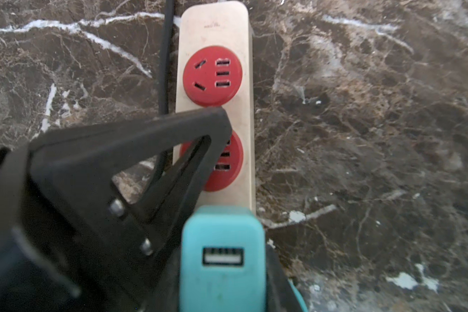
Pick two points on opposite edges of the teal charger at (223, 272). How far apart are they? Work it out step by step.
Real size ≈ 2.5 cm
Endpoints: (180, 272), (265, 272)
Apparent size = 265 - 180 = 85 px
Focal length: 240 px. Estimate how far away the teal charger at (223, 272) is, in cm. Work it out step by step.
Distance from the camera = focal length × real size / apparent size = 240 × 2.5 / 85 = 7.1 cm
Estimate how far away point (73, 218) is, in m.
0.072
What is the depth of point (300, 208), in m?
0.148
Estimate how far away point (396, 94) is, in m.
0.151
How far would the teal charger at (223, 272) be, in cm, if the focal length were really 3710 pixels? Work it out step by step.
Distance from the camera = focal length × real size / apparent size = 3710 × 2.5 / 85 = 109.1 cm
